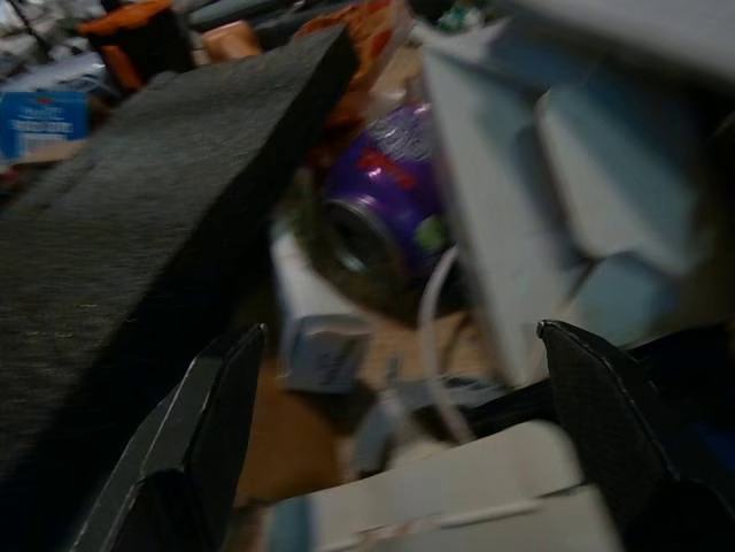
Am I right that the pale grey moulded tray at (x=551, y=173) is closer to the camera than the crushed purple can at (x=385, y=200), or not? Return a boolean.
True
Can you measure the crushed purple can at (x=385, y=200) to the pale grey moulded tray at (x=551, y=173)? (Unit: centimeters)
Approximately 7.2 centimeters
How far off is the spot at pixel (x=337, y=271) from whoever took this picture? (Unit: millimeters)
Approximately 197 millimeters
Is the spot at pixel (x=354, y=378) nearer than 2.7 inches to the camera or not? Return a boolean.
False
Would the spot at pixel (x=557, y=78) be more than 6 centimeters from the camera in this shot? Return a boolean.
True
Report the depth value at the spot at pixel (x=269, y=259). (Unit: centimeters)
Approximately 17.0 centimeters
